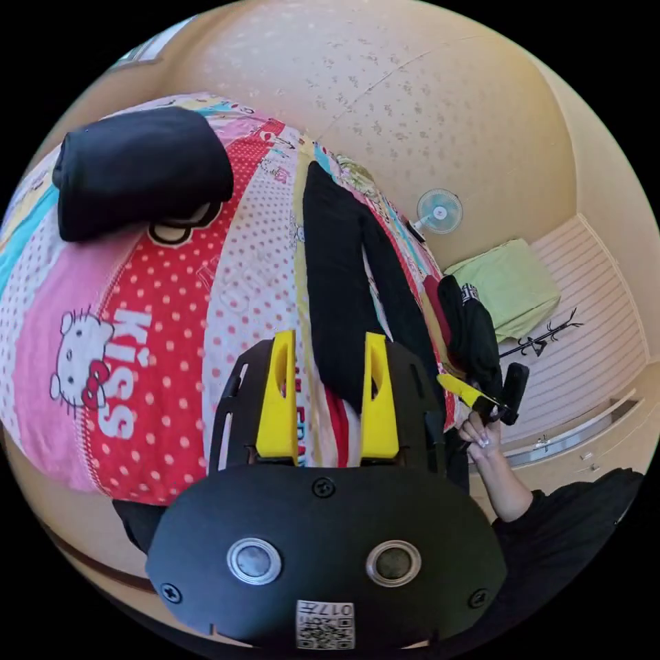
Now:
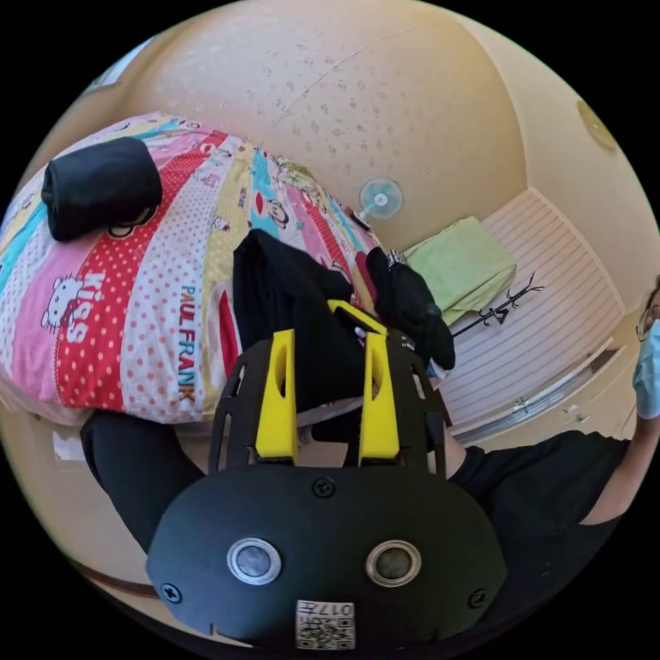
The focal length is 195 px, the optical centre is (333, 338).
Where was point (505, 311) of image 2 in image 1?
[543, 343]
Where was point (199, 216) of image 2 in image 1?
[279, 223]
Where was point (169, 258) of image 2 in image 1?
[252, 289]
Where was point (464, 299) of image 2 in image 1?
[507, 324]
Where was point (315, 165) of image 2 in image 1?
[375, 168]
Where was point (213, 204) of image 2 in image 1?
[290, 207]
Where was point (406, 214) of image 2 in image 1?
[459, 229]
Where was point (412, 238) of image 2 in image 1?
[463, 253]
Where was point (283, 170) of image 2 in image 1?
[344, 170]
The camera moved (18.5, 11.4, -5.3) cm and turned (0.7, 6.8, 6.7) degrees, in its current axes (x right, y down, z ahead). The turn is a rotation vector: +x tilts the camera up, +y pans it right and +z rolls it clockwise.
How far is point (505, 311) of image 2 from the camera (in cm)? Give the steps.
Same point in image 1: (543, 343)
Lens distortion: too large to triangulate
Estimated depth ≈ 178.2 cm
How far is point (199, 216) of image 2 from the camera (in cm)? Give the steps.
Same point in image 1: (279, 223)
Lens distortion: too large to triangulate
Estimated depth ≈ 39.9 cm
